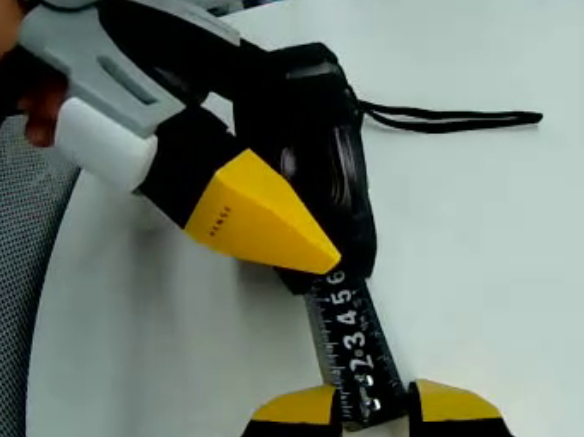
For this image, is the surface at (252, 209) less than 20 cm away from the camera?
Yes.
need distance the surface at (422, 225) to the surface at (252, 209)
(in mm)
94 mm.
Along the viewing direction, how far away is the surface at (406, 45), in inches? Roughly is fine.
12 in.
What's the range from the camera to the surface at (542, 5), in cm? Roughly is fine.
36 cm.
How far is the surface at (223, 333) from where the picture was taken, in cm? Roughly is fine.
15 cm.
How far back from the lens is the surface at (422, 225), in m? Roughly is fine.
0.16 m.
